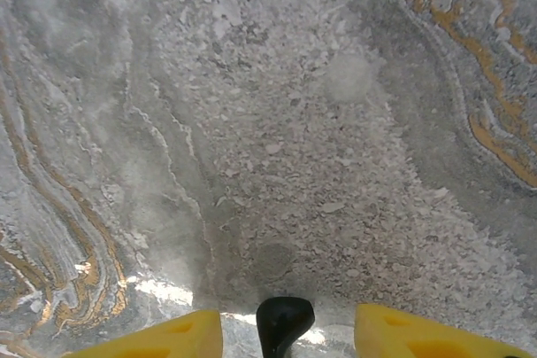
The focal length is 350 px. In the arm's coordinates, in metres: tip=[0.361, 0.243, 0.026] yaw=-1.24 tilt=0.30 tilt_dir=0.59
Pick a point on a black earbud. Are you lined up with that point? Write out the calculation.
Black earbud: at (284, 317)
Spot straight below the gripper: (288, 321)
Offset right in the image ≈ -0.001 m
Offset up in the image ≈ 0.000 m
Image right, in the arm's axes = (cos(yaw), sin(yaw)) = (cos(-1.24), sin(-1.24)) = (0.325, -0.946)
Image up, in the arm's axes = (-sin(yaw), cos(yaw)) = (0.946, 0.325)
Move = offset right · image right + offset up · image up = -0.001 · (0.325, -0.946) + 0.000 · (0.946, 0.325) = (0.000, 0.001) m
Goal = tip + move = (0.361, 0.243) + (0.000, 0.001) = (0.361, 0.244) m
Distance to move = √(0.000² + 0.001²) = 0.001 m
Lined up (within 0.02 m)? 0.001 < 0.02, so yes
